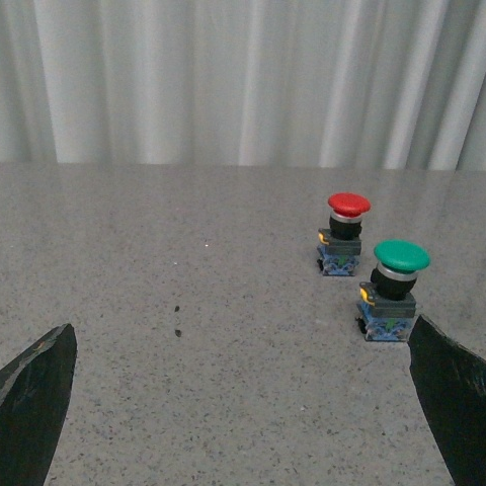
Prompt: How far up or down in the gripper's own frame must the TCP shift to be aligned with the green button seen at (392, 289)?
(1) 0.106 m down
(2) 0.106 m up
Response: 1

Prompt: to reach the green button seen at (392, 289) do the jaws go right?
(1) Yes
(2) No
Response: 1

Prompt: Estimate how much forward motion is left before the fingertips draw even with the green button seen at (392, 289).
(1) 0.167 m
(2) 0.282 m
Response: 1

